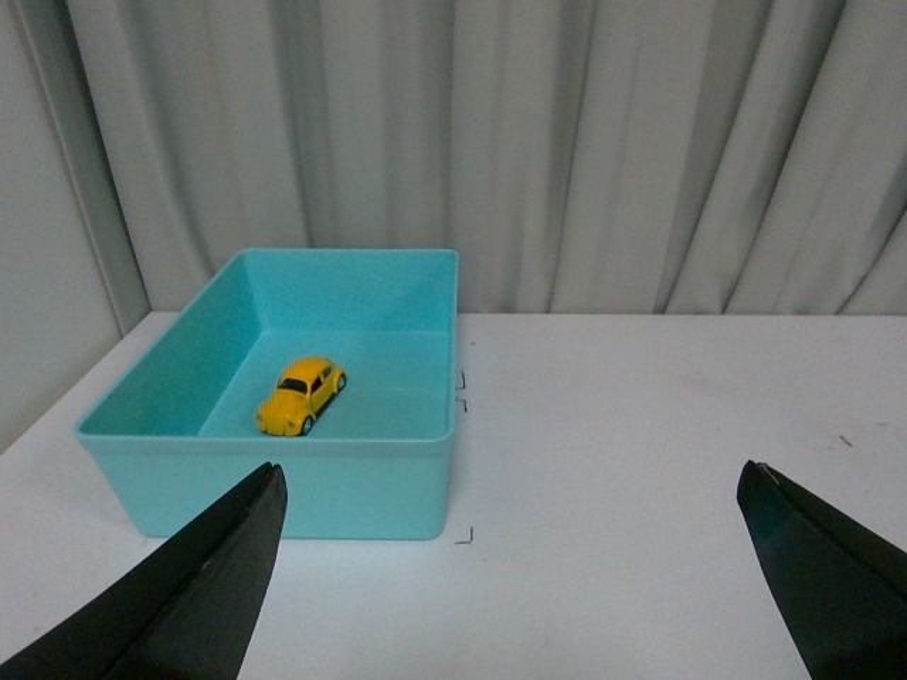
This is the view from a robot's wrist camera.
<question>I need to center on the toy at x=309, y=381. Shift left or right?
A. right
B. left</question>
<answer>B.</answer>
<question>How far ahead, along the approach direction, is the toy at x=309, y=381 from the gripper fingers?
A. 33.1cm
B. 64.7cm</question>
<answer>A.</answer>
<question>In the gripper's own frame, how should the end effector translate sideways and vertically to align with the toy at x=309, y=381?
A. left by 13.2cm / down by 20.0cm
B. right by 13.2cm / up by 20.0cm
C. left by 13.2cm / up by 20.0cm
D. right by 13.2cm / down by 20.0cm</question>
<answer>A.</answer>
